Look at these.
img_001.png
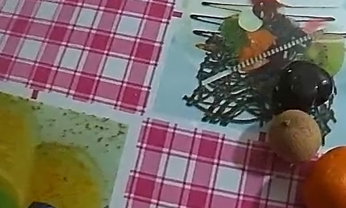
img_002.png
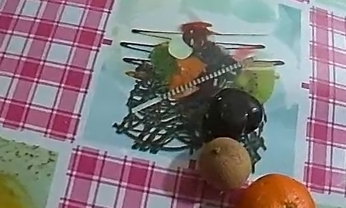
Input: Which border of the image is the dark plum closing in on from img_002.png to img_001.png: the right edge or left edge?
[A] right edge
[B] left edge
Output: [A]
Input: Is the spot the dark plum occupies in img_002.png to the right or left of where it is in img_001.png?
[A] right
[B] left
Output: [B]
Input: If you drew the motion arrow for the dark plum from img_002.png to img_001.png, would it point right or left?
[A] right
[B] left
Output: [A]
